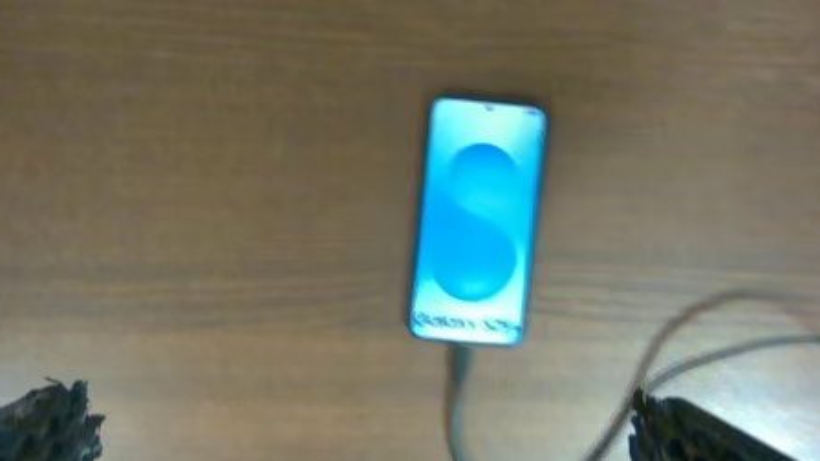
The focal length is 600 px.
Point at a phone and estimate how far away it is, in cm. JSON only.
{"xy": [487, 132], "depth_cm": 38.2}
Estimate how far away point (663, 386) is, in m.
0.410
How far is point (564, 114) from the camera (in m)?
0.392
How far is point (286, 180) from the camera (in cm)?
38.6
